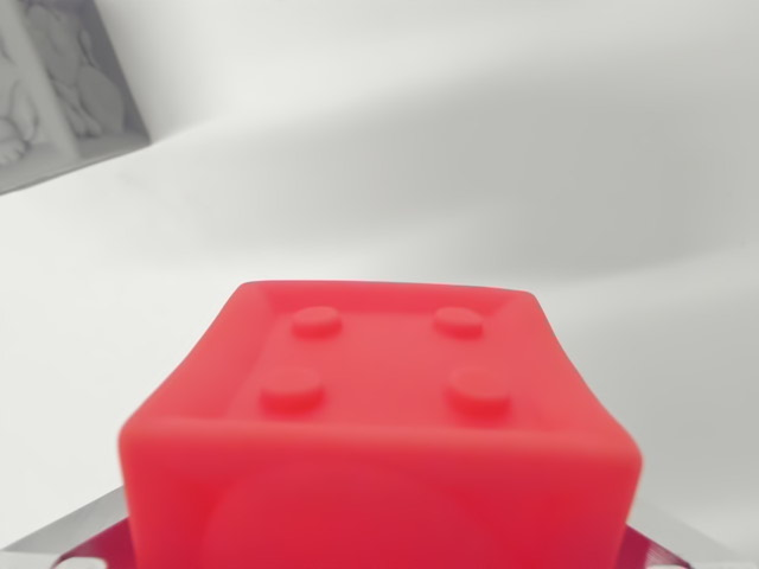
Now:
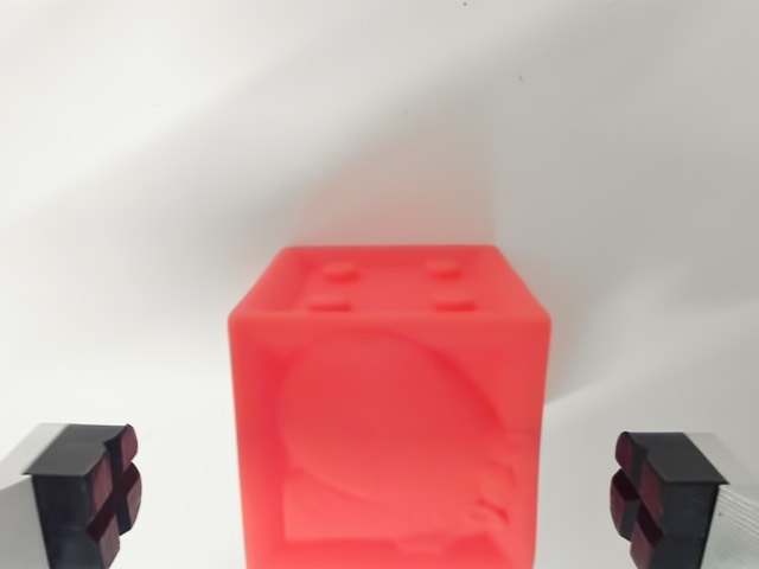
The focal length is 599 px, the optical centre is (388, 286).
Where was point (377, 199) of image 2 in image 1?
[634, 289]
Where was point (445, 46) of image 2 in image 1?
[709, 217]
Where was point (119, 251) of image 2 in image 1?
[467, 278]
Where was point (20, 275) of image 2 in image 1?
[400, 275]
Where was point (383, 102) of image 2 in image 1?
[661, 237]
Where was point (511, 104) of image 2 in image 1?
[732, 258]
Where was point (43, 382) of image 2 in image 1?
hidden
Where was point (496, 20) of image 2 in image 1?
[742, 211]
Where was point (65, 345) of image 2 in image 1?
hidden
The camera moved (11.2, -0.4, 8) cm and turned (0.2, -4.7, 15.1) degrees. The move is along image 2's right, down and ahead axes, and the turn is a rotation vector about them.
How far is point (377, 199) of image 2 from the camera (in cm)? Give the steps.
Match in image 1: (634, 289)
Lens distortion: small
Corrected for the turn = (634, 289) rotated by (-0.2, 4.7, -15.1) degrees = (685, 218)
Shift in x = 685 − 377 = 308 px
Pixels from centre = 685 − 388 = 297 px
Depth = (focal length × move right − pixels from centre × move ahead) / shift = (599 × 11.2 − 297 × 8) / 308 = (6708.8 − 2376) / 308 = 4332.8 / 308 = 14.1 cm
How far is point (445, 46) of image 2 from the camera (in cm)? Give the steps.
Match in image 1: (709, 217)
Lens distortion: small
Corrected for the turn = (709, 217) rotated by (-0.2, 4.7, -15.1) degrees = (744, 124)
Shift in x = 744 − 445 = 299 px
Pixels from centre = 744 − 388 = 356 px
Depth = (focal length × move right − pixels from centre × move ahead) / shift = (599 × 11.2 − 356 × 8) / 299 = (6708.8 − 2848) / 299 = 3860.8 / 299 = 12.9 cm
